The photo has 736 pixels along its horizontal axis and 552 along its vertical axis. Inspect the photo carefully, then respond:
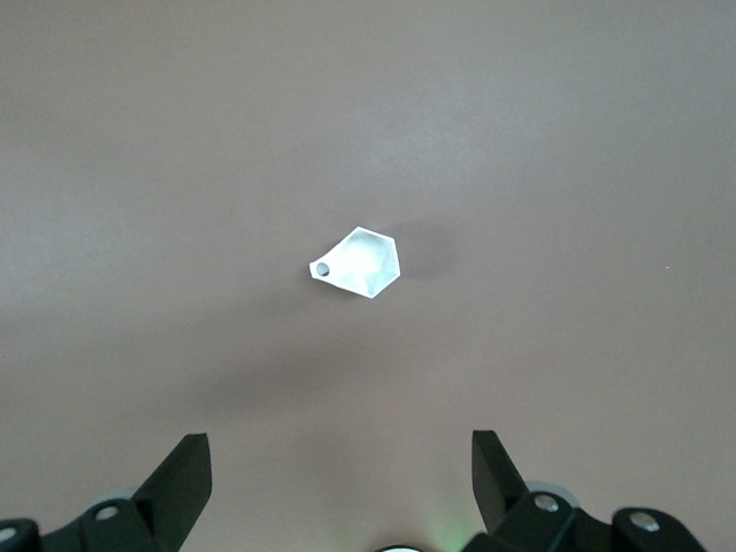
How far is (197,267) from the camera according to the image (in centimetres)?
62.7

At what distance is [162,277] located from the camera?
2.065ft

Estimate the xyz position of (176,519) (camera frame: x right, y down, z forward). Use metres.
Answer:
(-0.054, 0.067, 0.123)

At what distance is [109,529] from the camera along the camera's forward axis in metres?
0.099

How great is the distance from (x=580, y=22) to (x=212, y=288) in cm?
60.5

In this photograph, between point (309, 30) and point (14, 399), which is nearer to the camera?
point (309, 30)

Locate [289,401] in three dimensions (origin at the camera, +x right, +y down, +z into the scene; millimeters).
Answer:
(-121, 184, 659)

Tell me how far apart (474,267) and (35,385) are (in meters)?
0.670

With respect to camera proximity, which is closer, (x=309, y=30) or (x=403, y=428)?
(x=309, y=30)

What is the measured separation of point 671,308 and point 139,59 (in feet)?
2.640

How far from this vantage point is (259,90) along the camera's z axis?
586 millimetres

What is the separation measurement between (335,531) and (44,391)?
491 mm

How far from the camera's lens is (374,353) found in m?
0.645

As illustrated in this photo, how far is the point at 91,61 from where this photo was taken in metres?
0.583

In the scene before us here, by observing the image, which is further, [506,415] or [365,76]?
[506,415]

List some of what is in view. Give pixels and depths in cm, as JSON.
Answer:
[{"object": "cup", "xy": [366, 265], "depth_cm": 58.7}]

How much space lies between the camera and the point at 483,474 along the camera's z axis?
139mm

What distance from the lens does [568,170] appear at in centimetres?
59.7
